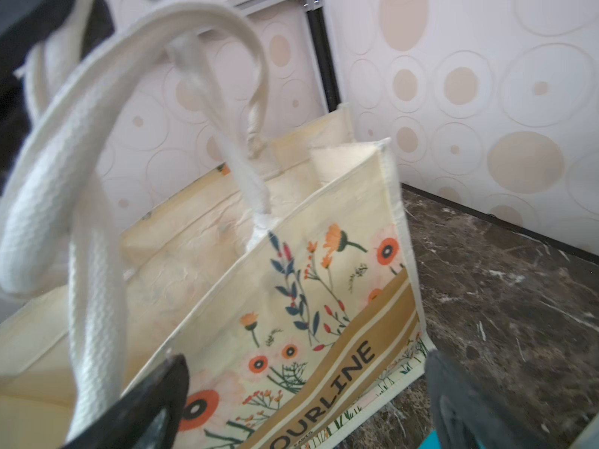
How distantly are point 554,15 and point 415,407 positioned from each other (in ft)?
1.57

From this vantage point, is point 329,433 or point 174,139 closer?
point 329,433

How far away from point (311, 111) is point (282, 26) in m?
0.19

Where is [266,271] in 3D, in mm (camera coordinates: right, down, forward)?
(-22, 30, 169)

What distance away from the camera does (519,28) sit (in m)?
0.32

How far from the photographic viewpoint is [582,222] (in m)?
0.38

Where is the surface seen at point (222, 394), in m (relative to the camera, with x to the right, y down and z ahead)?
(-0.055, 0.113, 0.181)

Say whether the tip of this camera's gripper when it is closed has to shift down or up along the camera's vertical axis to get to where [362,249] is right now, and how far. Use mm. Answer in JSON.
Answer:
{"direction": "up", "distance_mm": 30}

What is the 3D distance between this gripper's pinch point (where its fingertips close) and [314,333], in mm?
126

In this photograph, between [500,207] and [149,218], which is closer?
[149,218]

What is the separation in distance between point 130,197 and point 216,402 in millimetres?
482

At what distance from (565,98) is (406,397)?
0.42 metres

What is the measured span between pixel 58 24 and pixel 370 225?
0.19m

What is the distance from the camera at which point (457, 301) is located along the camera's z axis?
0.38 metres

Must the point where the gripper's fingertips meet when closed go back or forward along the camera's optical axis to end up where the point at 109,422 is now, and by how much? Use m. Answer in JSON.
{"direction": "back", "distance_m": 0.031}

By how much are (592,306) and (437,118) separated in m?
0.36

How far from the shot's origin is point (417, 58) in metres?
0.45

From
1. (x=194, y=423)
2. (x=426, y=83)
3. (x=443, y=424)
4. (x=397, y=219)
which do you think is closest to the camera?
(x=443, y=424)

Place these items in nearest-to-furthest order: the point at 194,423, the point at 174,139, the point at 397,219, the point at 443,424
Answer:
the point at 443,424, the point at 194,423, the point at 397,219, the point at 174,139

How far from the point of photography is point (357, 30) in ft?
1.72

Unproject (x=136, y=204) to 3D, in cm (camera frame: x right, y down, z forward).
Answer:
(-34.2, -4.0, 53.6)

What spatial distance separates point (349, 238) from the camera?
0.20m

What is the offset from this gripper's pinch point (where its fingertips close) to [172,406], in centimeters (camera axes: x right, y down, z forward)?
(-4.5, 0.8, -0.8)

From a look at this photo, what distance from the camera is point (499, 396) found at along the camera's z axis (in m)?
0.29

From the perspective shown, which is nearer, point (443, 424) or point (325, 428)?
point (443, 424)

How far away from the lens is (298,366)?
21.7cm

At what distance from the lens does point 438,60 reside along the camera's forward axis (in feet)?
1.40
